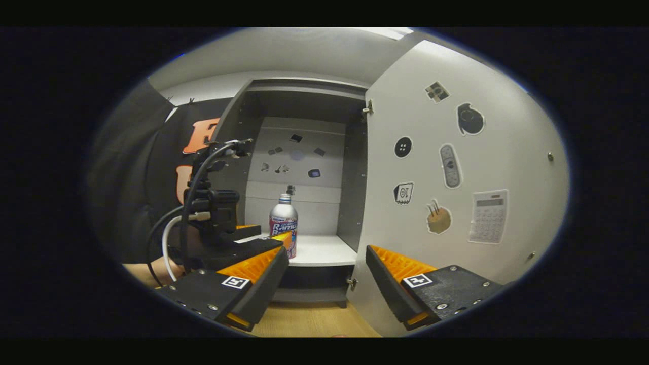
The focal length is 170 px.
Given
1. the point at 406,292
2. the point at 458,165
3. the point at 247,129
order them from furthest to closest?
1. the point at 247,129
2. the point at 458,165
3. the point at 406,292

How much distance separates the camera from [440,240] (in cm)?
13.8

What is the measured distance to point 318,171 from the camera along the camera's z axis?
0.68 meters

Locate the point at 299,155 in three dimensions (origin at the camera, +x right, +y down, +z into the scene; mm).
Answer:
(-110, -153, 673)

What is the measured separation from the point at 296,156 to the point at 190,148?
2.340 feet

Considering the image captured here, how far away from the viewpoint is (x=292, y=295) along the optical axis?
438 mm

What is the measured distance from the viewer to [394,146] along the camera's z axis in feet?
0.87

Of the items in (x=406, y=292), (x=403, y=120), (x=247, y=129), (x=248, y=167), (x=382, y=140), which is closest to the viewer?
(x=406, y=292)

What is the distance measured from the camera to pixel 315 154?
2.252ft

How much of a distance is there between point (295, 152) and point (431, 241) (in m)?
0.62

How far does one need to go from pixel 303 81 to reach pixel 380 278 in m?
0.58

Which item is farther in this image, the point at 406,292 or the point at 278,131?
the point at 278,131

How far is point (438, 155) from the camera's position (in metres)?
0.16

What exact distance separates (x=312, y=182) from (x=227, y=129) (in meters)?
0.42

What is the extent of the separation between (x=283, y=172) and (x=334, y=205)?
0.873 feet

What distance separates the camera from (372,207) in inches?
13.08

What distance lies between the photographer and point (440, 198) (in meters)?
0.15

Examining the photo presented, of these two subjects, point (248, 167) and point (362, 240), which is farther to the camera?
point (248, 167)

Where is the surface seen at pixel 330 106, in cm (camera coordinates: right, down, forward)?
(1.8, -33.5, 52.7)

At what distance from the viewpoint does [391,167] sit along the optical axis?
0.897 ft

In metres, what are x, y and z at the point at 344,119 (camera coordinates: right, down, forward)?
(0.085, -0.341, 0.663)

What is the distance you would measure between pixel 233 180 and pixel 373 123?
0.45m

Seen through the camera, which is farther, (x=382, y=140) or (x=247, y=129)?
(x=247, y=129)
